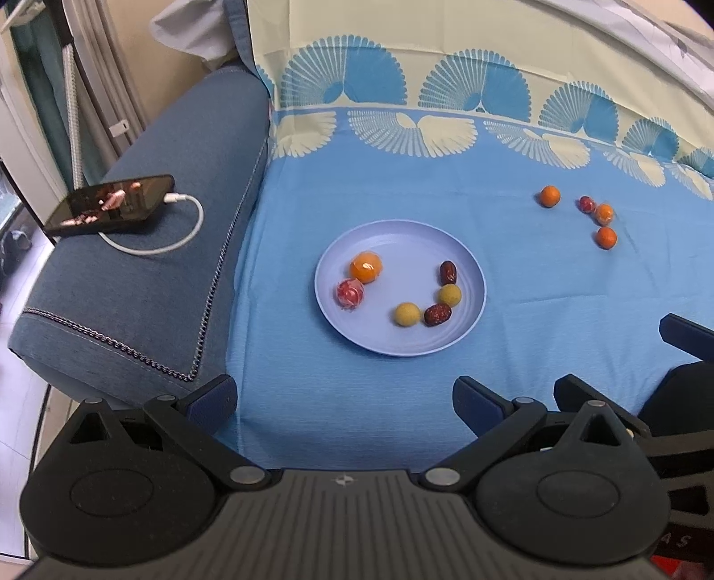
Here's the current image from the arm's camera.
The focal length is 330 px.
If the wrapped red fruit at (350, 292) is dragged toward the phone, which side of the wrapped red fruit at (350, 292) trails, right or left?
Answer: Right
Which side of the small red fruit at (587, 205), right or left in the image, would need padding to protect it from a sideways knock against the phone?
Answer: Left
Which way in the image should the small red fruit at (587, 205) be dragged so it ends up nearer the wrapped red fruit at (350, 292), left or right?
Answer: Left
